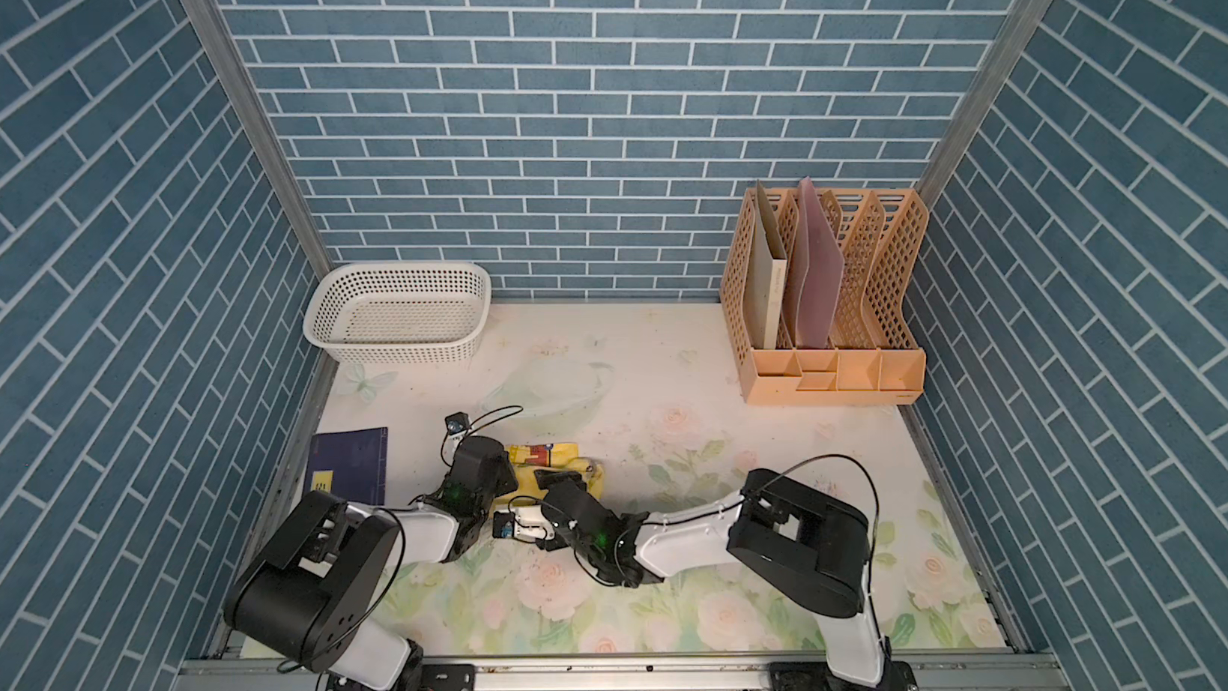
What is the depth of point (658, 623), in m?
0.820
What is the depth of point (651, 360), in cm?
114.5
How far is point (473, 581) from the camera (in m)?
0.850
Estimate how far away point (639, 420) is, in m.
1.034
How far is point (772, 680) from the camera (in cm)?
76.1
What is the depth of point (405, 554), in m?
0.573
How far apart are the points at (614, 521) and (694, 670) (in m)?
0.265
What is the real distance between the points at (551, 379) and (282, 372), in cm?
50.5
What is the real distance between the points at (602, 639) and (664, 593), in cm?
11.6
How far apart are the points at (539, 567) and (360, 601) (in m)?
0.430
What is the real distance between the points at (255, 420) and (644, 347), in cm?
72.8
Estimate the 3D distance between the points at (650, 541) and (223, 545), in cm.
68.6
